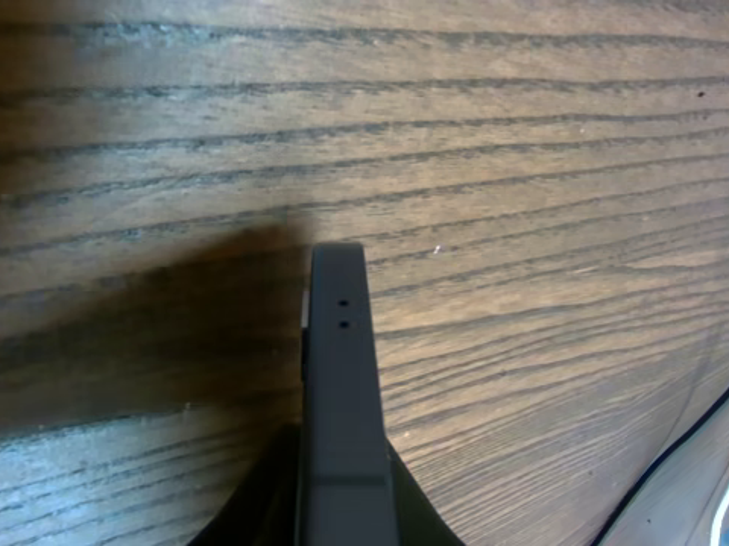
- Is the spot at pixel (5, 146) or the spot at pixel (488, 234) the nearer one?
= spot at pixel (5, 146)
- Say how far the spot at pixel (233, 67) is from the spot at pixel (488, 234). Report lengths in centimeters.
= 7.5
- Estimate how far from the lens the spot at pixel (32, 257) is. Report lengths in centimeters.
= 6.8
- So how far is the spot at pixel (32, 257) from the spot at pixel (181, 317)? Report lengths in centimeters.
= 2.5
- Depth estimate for the spot at pixel (719, 241), please. Report lengths in centimeters.
= 21.4
